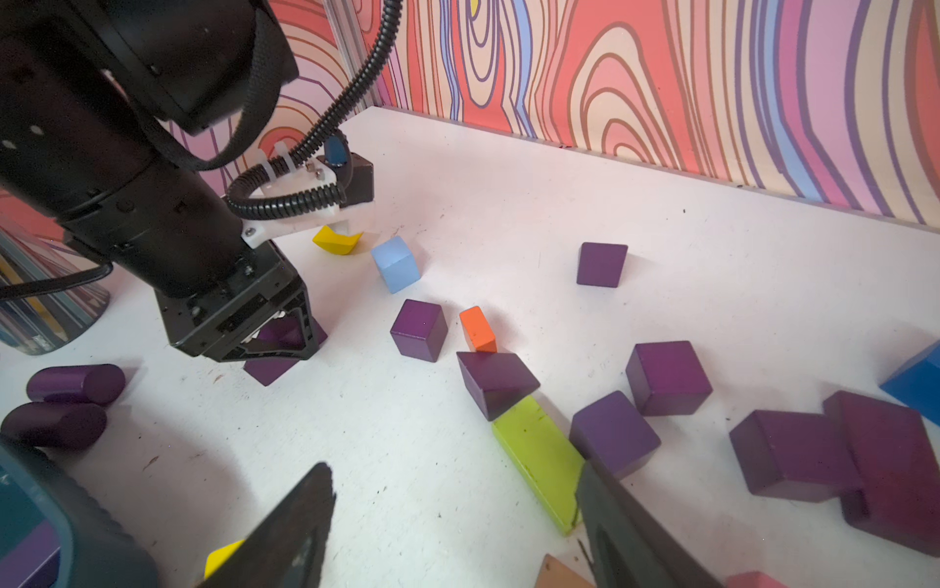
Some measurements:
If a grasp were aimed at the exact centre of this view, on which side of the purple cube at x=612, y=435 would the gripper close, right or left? left
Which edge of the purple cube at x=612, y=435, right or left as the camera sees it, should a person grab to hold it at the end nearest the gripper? left
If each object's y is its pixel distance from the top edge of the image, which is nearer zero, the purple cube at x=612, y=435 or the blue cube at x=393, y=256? the blue cube
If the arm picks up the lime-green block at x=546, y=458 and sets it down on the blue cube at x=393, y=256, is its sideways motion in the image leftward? yes
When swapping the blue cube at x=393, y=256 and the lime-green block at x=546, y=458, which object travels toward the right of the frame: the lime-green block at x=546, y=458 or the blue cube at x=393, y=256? the blue cube
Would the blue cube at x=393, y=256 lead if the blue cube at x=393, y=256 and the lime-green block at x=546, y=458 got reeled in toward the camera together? no
